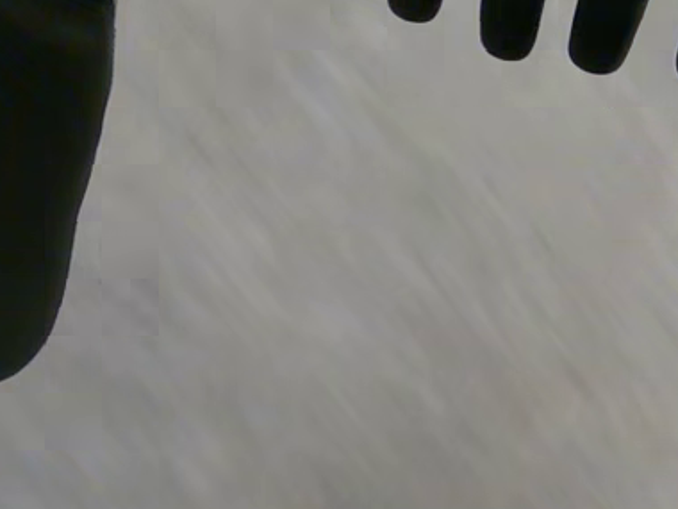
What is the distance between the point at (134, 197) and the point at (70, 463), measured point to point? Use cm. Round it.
22 centimetres
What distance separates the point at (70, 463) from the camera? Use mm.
574 millimetres
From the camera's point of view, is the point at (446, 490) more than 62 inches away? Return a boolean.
false
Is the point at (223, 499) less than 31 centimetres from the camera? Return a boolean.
false
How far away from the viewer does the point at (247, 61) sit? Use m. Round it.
0.59 metres
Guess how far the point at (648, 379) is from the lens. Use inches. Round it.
33 inches
